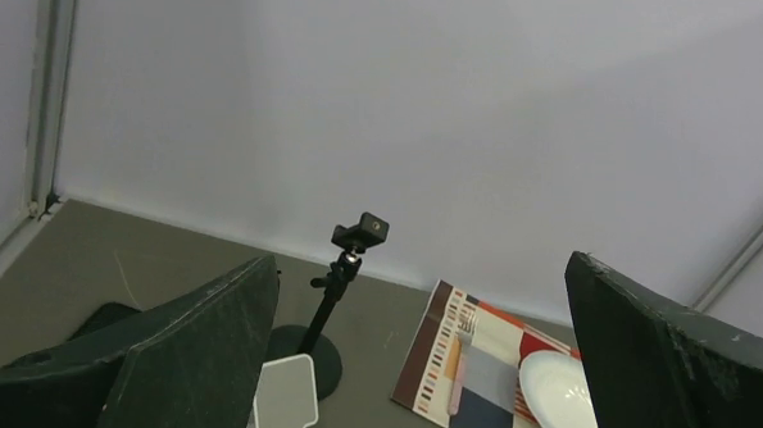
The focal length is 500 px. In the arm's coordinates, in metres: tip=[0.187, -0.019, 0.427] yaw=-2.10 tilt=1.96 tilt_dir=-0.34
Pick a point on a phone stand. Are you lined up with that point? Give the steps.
Phone stand: pixel (280, 400)
Spot straight below the gripper: below the picture
Error right in the picture: about -0.007 m
Error up in the picture: about 0.215 m
Picture right, in the arm's axes = (cos(yaw), sin(yaw)) = (cos(-2.10), sin(-2.10)) = (-0.505, -0.863)
Picture up, in the arm's axes = (-sin(yaw), cos(yaw)) = (0.863, -0.505)
Move = error right * picture right + error up * picture up = -0.007 * (-0.505, -0.863) + 0.215 * (0.863, -0.505) = (0.189, -0.103) m
Target = tip + move = (0.187, -0.019) + (0.189, -0.103) = (0.376, -0.122) m
Distance to move = sqrt(0.189^2 + (-0.103)^2) = 0.215 m
Lined up (within 0.02 m)? 0.215 >= 0.02, so no
